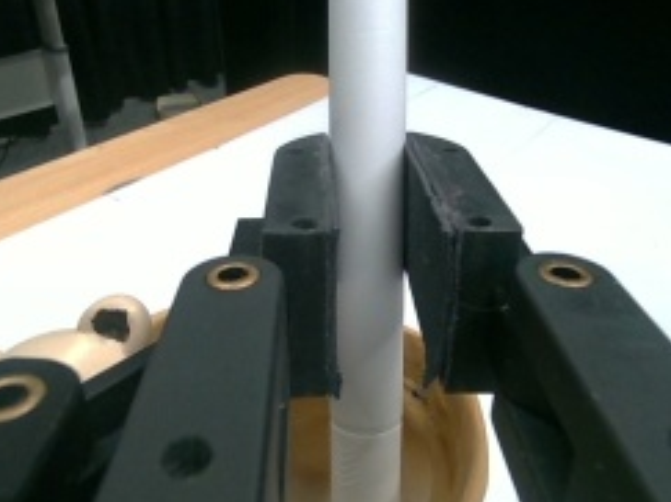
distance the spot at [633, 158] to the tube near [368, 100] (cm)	34.4
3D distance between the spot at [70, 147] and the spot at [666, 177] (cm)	164.4
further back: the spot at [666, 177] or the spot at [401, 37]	spot at [666, 177]
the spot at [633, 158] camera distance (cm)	38.4
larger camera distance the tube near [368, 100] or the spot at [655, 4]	spot at [655, 4]
